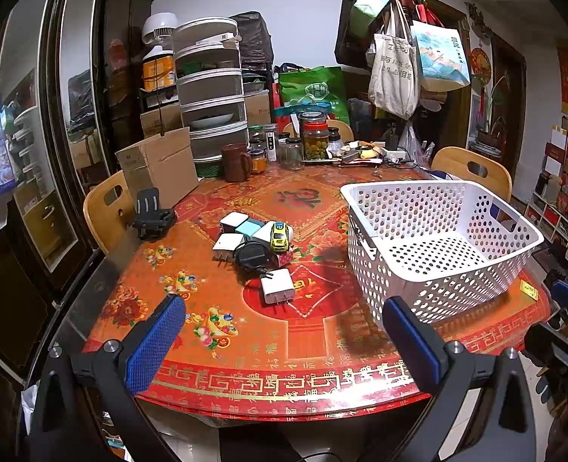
How far away from the viewer does pixel x=465, y=143 sit?
Answer:
180.6 centimetres
Which is closer to the camera if you compare pixel x=180, y=412 and pixel x=291, y=49?
Answer:
Pixel x=180, y=412
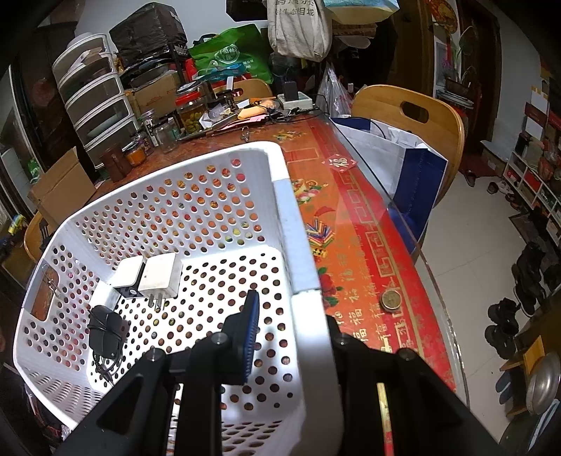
How far away from the viewer does pixel x=107, y=138 sit?
Answer:
53.9 centimetres
Which is closer to the camera if you compare pixel x=141, y=231 and pixel x=432, y=218?
Answer:
Pixel x=141, y=231
